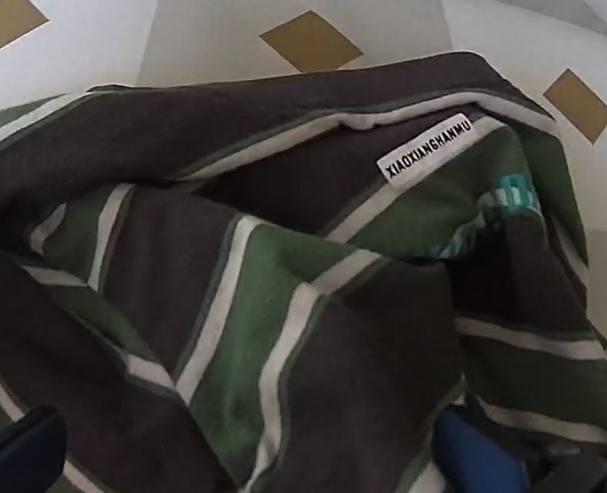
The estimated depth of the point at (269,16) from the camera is 12.9 inches.
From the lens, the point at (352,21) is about 13.4 inches away.
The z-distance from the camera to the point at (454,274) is 8.4 inches.
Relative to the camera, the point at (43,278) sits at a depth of 7.7 inches.
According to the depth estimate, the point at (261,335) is 6.6 inches from the camera.
